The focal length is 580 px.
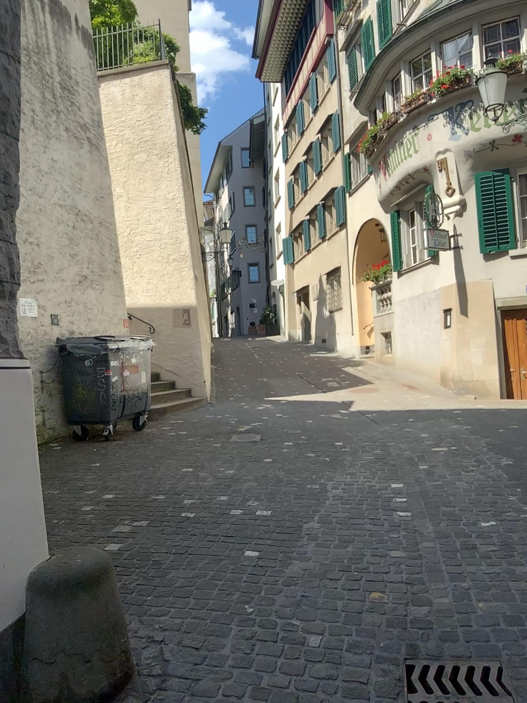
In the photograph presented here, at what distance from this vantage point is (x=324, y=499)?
14.7 feet

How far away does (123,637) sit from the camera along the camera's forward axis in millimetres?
2172

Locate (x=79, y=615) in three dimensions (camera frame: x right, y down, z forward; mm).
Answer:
(-654, 939, 2070)

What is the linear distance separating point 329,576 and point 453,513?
1335 millimetres

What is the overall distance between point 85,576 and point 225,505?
233cm

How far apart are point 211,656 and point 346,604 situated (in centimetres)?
73

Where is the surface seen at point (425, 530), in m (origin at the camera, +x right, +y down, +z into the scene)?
(1.02, 1.14, 3.71)

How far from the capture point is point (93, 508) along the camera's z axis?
4.34m

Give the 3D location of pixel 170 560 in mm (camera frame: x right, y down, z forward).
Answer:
(-538, 1201, 3336)

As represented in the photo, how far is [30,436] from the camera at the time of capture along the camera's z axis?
7.14ft

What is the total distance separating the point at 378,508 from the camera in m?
4.21

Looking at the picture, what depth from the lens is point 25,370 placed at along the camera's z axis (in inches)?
84.5

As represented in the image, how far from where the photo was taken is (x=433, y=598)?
2.79 metres

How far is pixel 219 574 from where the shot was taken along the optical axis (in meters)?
3.13

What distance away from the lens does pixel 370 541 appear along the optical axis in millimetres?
3562
